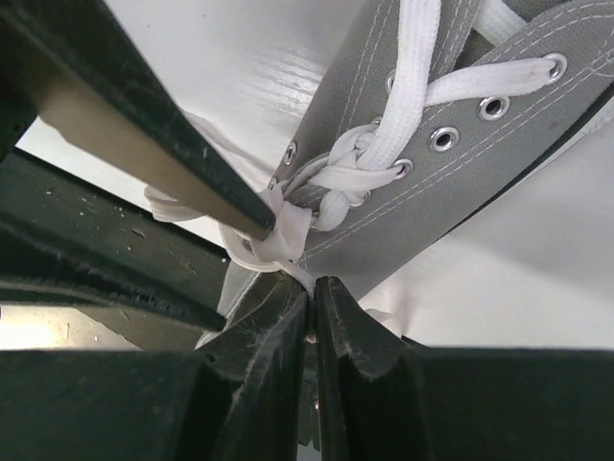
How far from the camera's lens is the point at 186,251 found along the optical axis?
27.7 cm

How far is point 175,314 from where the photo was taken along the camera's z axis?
0.099 m

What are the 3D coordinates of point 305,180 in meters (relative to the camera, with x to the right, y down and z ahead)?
(0.000, -0.016, 0.131)

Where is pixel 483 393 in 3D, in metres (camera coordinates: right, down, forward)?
(0.013, 0.012, 0.031)

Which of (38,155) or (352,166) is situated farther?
(38,155)

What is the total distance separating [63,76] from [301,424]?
28.0cm

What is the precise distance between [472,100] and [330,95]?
0.050m

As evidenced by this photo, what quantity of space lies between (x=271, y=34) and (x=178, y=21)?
54 millimetres

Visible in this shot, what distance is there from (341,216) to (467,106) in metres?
0.050

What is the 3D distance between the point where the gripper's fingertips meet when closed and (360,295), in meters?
0.039

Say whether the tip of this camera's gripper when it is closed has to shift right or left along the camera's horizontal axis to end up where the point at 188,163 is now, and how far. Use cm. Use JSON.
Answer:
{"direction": "left", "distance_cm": 2.8}

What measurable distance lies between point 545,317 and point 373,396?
0.577 ft

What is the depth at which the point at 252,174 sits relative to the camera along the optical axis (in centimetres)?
22.6

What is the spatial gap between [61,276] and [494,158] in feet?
0.404

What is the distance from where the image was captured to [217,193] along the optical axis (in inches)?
3.96

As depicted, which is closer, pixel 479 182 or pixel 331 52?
pixel 479 182

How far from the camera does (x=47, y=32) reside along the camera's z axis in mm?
72

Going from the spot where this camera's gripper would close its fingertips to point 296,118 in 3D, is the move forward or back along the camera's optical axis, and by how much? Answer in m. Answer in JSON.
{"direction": "forward", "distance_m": 0.050}

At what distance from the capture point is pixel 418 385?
0.032m

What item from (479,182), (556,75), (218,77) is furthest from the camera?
(218,77)

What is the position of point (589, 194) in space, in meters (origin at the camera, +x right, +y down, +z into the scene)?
(0.110, -0.014, 0.157)

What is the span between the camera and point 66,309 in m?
0.383

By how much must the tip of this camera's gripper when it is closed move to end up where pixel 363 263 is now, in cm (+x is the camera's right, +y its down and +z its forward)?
(2.0, -0.5, 0.9)

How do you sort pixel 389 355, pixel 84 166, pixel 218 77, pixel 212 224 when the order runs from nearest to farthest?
pixel 389 355 → pixel 218 77 → pixel 212 224 → pixel 84 166

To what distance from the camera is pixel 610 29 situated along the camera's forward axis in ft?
0.342

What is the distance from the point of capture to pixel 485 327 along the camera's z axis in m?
0.202
